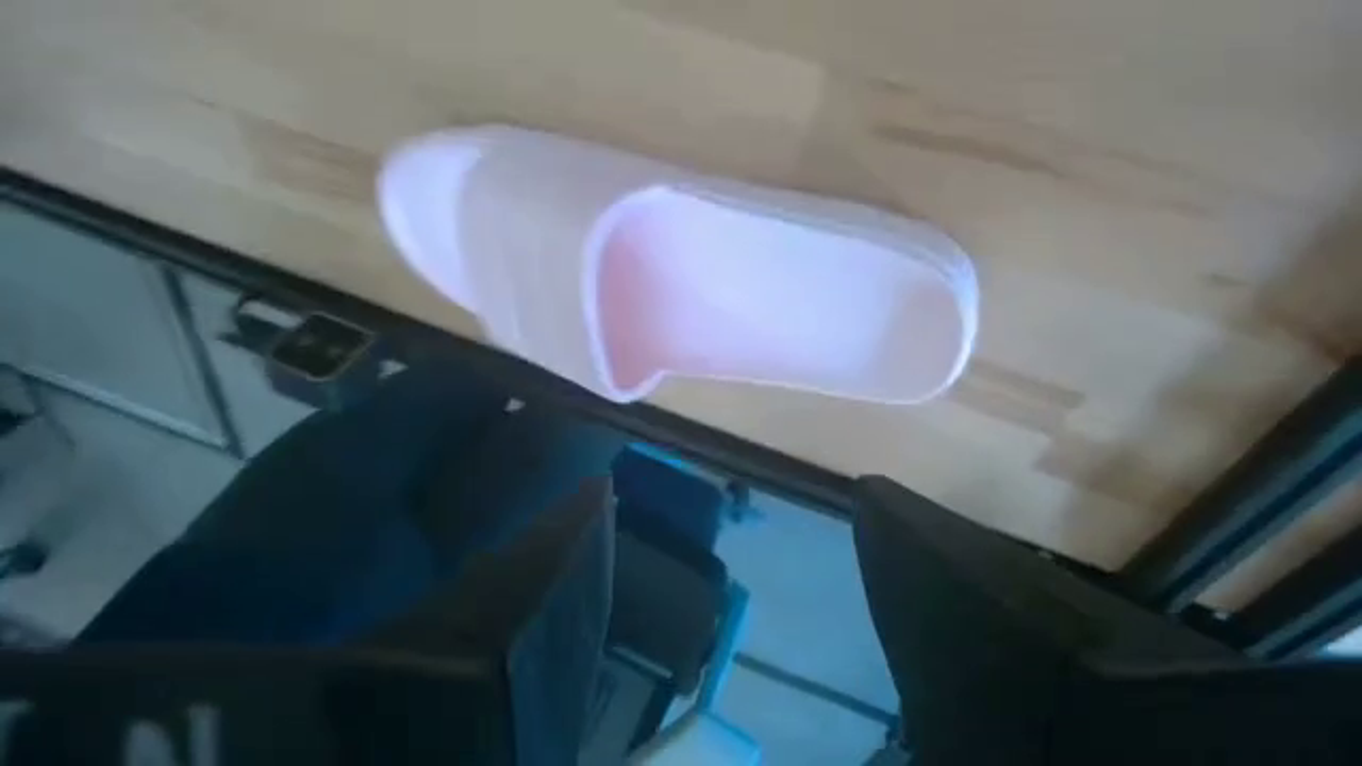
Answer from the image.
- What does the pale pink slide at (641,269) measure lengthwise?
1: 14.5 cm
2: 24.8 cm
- 2
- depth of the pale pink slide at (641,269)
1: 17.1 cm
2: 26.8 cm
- 2
